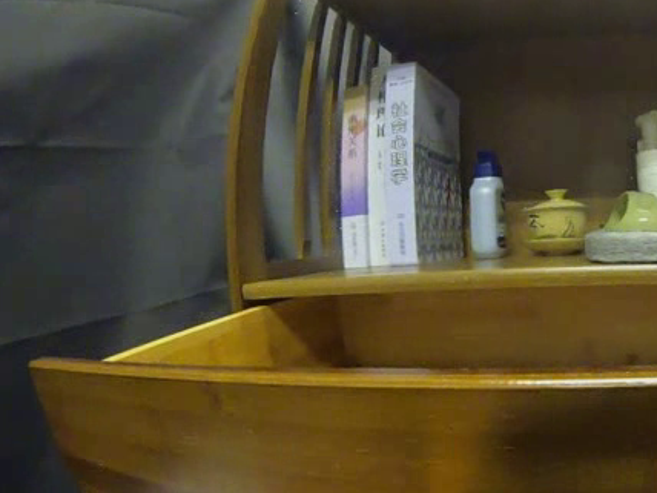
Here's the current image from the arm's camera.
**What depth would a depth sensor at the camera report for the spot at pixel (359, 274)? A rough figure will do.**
0.41 m

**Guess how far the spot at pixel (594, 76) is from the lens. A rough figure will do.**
0.61 m

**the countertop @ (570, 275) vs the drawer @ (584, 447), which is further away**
the countertop

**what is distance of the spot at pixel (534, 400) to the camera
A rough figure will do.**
0.11 m

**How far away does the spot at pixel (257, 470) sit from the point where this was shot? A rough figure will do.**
0.16 m

